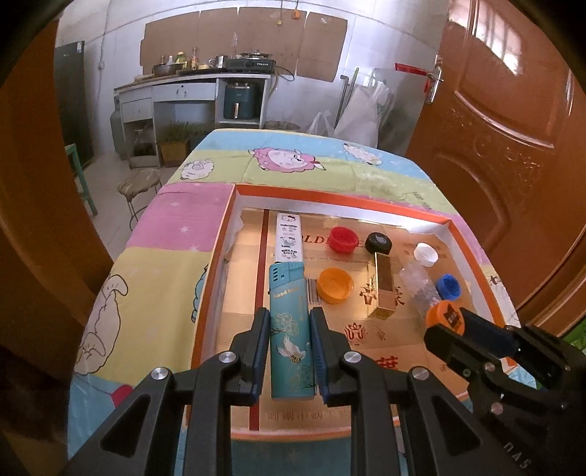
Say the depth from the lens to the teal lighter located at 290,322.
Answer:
It's roughly 11.6 cm from the lens.
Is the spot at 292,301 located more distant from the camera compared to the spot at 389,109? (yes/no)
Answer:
no
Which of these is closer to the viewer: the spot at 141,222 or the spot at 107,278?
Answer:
The nearer one is the spot at 107,278.
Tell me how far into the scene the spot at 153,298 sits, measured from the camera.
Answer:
16.2 cm from the camera.
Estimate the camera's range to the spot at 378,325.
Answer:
That's 17.5 cm.
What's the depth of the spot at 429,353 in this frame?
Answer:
About 16.1 cm from the camera.
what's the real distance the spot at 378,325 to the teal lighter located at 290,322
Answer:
Straight line: 9.7 cm.
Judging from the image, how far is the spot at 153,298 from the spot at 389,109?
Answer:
It comes to 165.8 cm.
